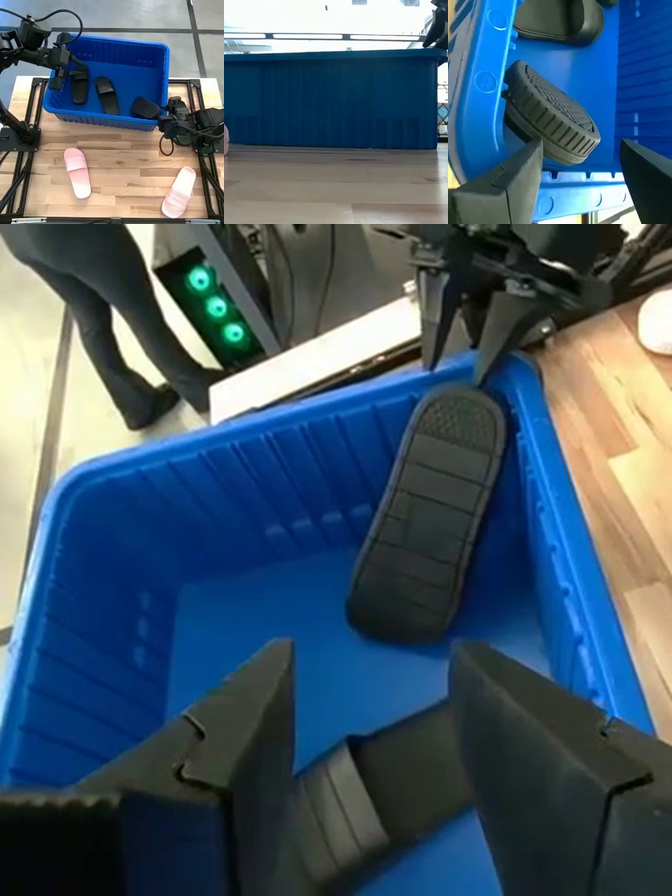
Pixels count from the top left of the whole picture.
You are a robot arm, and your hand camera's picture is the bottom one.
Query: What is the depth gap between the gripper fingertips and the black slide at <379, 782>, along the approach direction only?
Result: Still 32.9 cm.
